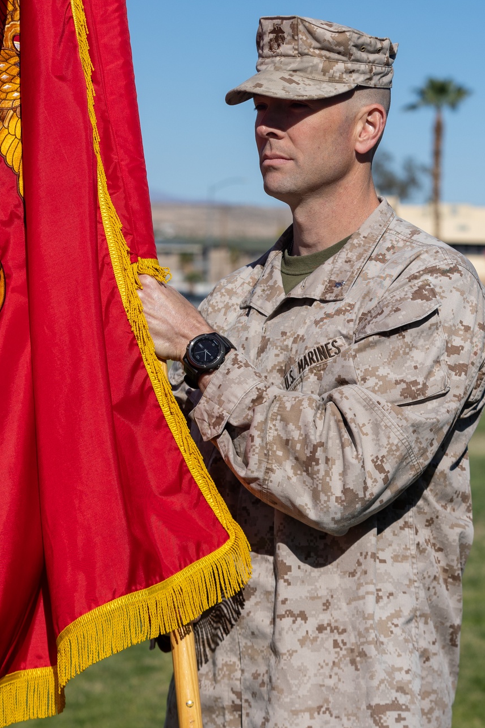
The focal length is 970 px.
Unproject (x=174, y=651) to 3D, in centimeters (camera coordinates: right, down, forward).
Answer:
(-16, 68, 231)

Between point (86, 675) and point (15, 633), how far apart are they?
361 cm

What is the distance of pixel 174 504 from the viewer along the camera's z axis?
2.34 meters

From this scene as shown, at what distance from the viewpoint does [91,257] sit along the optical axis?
2.33 meters

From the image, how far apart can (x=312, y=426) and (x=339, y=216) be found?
727mm

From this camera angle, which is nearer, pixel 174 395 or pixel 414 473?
pixel 414 473

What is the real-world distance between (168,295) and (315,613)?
87 cm

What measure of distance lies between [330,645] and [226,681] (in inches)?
12.6

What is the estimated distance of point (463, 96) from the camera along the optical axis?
1827 inches

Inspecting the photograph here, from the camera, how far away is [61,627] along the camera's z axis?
7.32ft

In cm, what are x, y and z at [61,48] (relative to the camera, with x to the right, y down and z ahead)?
(-43, -75, 233)

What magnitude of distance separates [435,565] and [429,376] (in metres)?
0.54

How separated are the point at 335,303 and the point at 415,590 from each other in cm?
75

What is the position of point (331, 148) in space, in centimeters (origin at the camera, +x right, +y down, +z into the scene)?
(24, -57, 256)

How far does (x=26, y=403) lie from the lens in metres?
2.33

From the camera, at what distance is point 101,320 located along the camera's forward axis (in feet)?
7.63

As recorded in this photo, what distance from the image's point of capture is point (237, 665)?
2.50 meters

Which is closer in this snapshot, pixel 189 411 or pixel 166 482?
pixel 166 482

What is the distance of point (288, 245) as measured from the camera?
294 cm

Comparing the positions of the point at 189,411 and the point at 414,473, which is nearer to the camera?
the point at 414,473

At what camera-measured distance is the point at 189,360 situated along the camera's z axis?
92.9 inches
